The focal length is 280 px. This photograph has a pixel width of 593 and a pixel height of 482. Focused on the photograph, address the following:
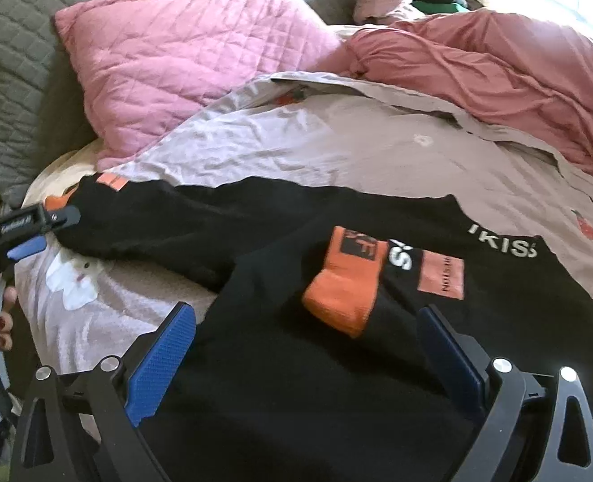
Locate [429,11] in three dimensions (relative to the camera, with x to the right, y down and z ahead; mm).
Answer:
(810, -1414, 1099)

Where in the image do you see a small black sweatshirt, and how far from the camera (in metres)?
(309, 362), 0.172 metres

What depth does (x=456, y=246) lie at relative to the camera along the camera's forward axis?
23.7 cm

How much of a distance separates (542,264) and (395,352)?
215 mm

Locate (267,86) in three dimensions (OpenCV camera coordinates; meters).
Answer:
(-0.056, -0.284, 0.448)

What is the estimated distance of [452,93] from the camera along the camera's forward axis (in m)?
0.42

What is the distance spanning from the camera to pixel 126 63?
0.35m

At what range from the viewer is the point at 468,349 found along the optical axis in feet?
0.24

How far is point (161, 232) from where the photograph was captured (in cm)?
24.1

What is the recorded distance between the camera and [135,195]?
292 millimetres

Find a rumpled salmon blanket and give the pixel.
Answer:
(533, 66)

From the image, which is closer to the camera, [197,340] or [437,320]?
[437,320]

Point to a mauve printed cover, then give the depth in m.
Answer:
[353,146], 0.369 m

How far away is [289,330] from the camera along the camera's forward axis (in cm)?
18.7

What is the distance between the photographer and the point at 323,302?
189mm

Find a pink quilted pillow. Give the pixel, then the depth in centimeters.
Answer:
[183,52], 41.6 centimeters

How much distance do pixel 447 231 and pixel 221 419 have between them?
0.840 feet

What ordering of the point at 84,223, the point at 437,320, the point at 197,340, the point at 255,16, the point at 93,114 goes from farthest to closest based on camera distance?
1. the point at 255,16
2. the point at 93,114
3. the point at 84,223
4. the point at 197,340
5. the point at 437,320

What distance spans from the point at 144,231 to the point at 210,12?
1.764ft

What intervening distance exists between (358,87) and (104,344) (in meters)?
0.52

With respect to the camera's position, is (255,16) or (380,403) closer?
(380,403)
